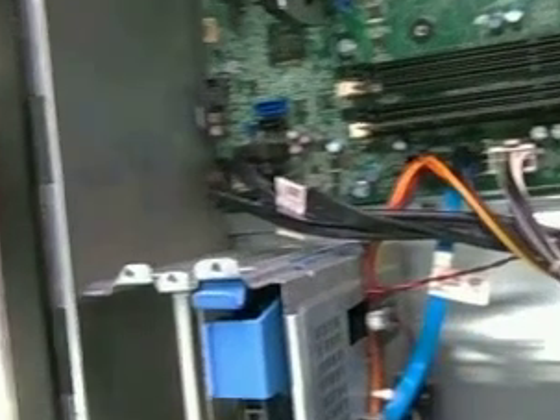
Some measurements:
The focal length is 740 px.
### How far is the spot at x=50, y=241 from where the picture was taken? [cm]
26.6 centimeters

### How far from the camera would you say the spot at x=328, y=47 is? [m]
0.378 meters

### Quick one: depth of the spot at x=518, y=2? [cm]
33.6 centimeters

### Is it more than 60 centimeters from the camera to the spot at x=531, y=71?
no

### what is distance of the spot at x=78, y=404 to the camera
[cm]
26.8 centimeters

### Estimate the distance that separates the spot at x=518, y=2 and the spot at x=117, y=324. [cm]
23.3 centimeters

